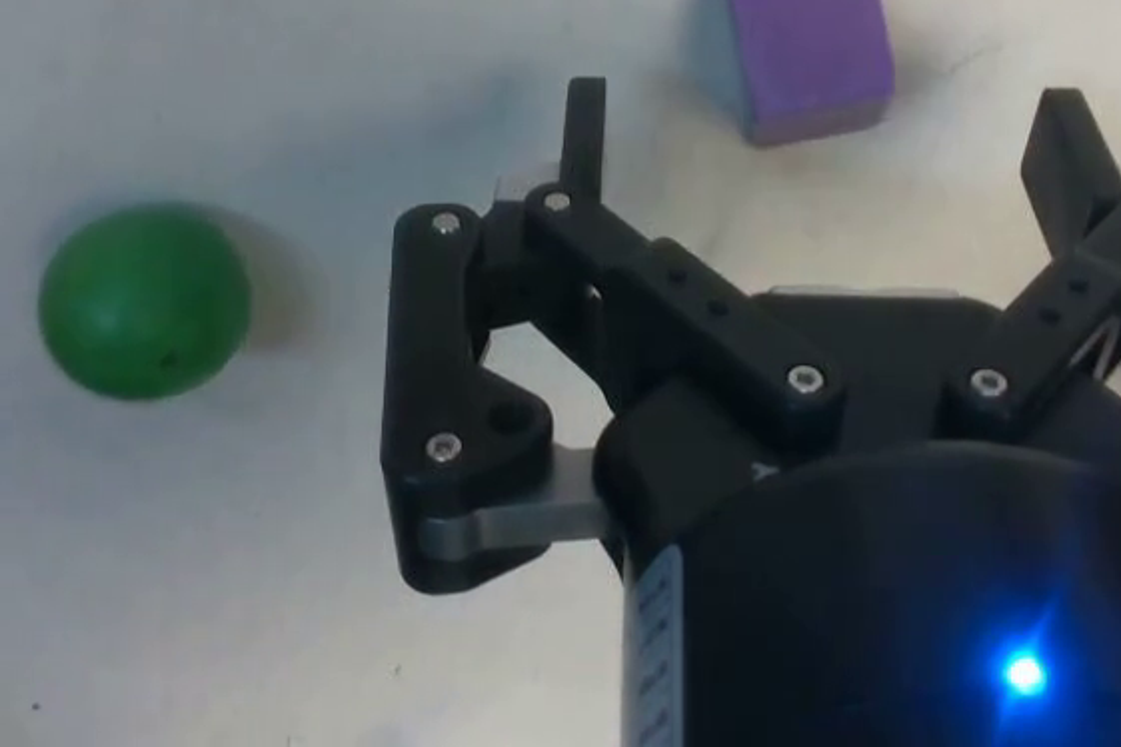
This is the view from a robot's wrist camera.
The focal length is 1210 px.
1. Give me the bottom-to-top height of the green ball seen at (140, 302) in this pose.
4.4 cm.
